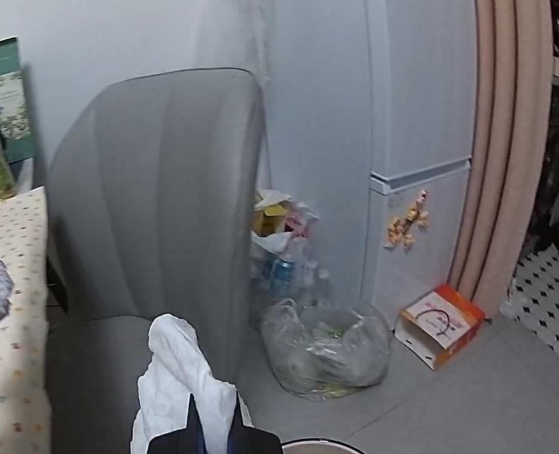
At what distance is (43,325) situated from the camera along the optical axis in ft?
1.021

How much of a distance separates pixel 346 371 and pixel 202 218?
636 millimetres

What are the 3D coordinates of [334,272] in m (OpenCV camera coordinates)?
(0.179, 0.142, 1.193)

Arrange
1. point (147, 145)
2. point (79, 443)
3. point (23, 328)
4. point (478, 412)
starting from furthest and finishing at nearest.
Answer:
point (478, 412)
point (147, 145)
point (79, 443)
point (23, 328)

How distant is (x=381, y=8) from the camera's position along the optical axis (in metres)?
0.697

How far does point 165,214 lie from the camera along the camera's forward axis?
0.593 m

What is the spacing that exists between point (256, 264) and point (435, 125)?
0.669 meters

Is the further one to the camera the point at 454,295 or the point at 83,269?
the point at 454,295

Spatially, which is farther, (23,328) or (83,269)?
(83,269)

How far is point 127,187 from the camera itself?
62.2cm

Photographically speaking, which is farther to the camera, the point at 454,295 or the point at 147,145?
the point at 454,295

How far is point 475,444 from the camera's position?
0.835 meters

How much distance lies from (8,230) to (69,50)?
68.8 centimetres

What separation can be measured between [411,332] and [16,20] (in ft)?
5.017

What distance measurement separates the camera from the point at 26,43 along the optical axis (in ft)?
2.569

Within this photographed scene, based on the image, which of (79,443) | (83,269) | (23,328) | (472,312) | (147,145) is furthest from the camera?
(472,312)

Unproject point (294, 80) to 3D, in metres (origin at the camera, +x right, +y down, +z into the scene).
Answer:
(0.056, -0.428, 1.031)

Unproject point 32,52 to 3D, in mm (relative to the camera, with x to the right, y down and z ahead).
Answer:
(-641, -537, 802)

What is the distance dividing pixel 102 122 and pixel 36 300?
0.410 m

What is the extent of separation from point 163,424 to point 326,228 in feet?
3.505

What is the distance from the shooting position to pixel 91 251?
65.9cm

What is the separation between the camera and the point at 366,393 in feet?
3.338

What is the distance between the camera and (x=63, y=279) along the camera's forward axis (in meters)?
0.700
